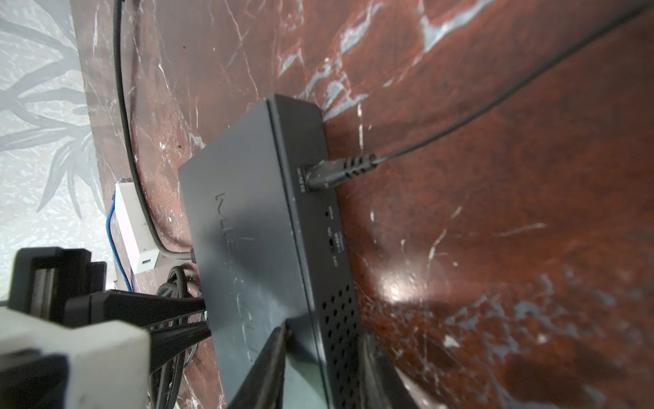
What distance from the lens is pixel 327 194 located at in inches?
3.54

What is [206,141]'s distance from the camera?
0.169 m

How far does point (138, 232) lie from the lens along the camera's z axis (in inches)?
11.17

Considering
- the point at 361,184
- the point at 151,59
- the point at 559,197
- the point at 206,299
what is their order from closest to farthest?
the point at 559,197 → the point at 361,184 → the point at 206,299 → the point at 151,59

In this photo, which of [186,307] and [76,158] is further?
[76,158]

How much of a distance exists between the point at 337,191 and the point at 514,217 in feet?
0.192

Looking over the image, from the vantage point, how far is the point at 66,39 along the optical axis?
1.696 feet

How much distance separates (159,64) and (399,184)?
24.1 centimetres

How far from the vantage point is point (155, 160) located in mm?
251

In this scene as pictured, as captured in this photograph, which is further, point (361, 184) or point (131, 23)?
point (131, 23)

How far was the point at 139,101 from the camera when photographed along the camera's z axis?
0.263 metres

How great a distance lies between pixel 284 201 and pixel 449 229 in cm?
5.4

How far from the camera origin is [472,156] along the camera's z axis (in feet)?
0.215

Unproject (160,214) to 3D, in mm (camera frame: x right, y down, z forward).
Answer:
(-186, 10, 271)

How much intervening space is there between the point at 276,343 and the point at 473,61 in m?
0.101

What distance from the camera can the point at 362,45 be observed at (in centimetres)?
8.2

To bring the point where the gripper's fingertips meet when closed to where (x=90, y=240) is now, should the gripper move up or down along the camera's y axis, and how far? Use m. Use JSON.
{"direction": "down", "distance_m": 0.034}

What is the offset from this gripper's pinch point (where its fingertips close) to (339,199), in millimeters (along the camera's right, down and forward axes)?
(10, -53, 4)

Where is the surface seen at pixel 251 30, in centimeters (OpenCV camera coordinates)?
(-3.5, -8.5, 11.9)

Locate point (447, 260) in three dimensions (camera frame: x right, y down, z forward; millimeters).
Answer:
(41, 16, 74)

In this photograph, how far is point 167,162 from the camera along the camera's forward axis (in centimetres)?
23.0

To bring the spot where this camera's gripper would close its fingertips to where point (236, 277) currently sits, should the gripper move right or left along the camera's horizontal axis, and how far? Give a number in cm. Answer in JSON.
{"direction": "left", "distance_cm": 3.9}

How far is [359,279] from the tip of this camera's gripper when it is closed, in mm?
28

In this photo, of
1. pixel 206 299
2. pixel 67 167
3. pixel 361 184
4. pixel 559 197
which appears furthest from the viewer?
pixel 67 167

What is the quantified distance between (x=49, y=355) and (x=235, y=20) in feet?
0.492

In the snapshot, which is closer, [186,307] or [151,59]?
[186,307]

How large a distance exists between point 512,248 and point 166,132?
10.33 inches
